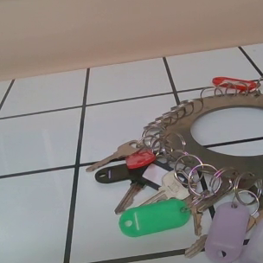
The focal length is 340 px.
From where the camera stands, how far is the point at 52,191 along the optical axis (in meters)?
0.27

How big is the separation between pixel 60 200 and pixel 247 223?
0.456ft

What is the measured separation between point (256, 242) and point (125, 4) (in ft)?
1.15

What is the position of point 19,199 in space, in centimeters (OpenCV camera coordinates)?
(-8.8, 5.4, 27.1)

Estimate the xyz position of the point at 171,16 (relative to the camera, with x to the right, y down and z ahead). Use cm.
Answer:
(5.4, -15.4, 46.3)

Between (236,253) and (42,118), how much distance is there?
0.24 meters

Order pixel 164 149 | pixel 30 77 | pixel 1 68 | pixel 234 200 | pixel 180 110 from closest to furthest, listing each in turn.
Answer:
pixel 234 200
pixel 164 149
pixel 180 110
pixel 30 77
pixel 1 68

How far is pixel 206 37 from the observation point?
0.48m

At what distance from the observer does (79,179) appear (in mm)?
280

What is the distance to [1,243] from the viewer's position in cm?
23.6

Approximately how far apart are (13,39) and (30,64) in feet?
0.13

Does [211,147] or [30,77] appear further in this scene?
[30,77]

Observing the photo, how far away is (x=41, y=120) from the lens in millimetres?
365

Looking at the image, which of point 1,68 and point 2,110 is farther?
point 1,68

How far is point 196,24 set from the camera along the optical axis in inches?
18.52

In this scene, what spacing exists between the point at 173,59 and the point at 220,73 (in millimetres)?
73

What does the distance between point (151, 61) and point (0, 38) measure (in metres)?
0.20

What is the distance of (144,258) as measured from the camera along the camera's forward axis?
210mm

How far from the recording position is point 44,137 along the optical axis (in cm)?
33.8

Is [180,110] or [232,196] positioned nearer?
[232,196]

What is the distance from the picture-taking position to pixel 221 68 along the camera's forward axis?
15.90 inches

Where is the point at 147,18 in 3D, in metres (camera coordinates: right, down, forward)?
(0.022, -0.150, 0.464)

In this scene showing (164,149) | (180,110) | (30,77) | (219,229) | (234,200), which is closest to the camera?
(219,229)
